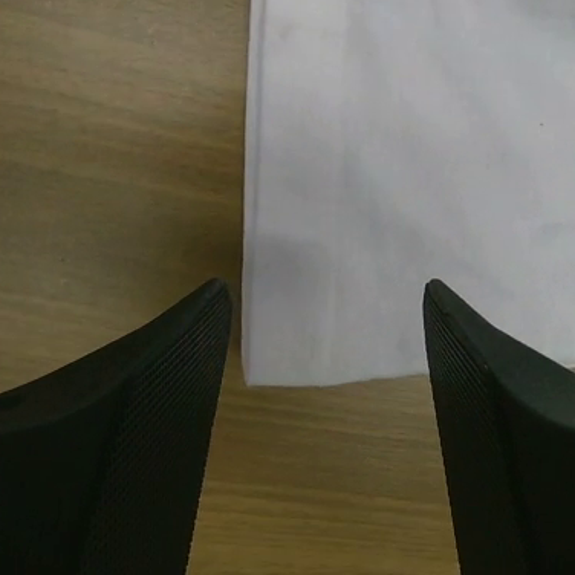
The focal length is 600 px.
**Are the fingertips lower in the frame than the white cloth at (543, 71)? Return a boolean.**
true

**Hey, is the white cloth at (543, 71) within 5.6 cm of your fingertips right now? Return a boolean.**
false

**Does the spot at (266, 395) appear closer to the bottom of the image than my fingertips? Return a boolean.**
true

